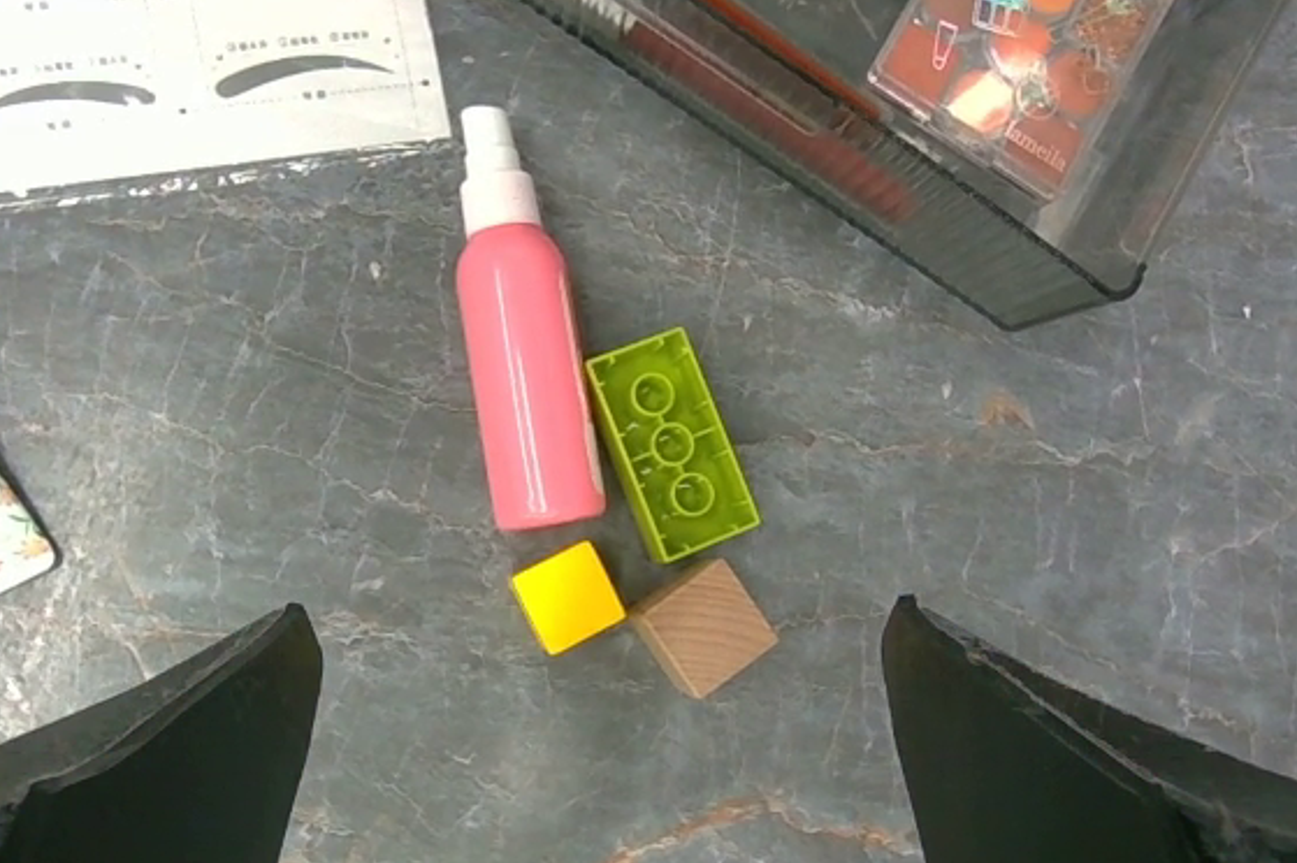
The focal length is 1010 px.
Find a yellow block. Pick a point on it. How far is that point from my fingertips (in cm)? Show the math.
Where the fingertips would meet: at (599, 629), depth ≈ 15.0 cm
Yellow block: at (569, 597), depth ≈ 28.7 cm
Forward = object depth − fingertip depth = 28.7 − 15.0 = 13.7 cm
Right of the fingertips ≈ -1.0 cm
Down from the fingertips ≈ 0.6 cm
Distance = √(forward² + right² + down²) = √(13.7² + (-1.0)² + 0.6²) = 13.7 cm
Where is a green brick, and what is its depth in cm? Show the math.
Position in the image: (674, 444)
Opposite edges: (615, 467), (723, 424)
Apparent size = √((723 − 615)² + (467 − 424)²) = 116 px
Actual size ≈ 3.6 cm
Depth = focal length × actual size / apparent size = 1010 × 3.6 / 116 = 31.3 cm
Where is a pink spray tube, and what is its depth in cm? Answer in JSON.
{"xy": [525, 374], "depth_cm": 28.4}
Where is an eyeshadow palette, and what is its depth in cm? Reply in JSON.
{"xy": [1026, 49], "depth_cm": 27.9}
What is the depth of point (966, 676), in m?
0.116
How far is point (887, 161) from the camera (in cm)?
24.2
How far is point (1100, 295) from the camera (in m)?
0.244
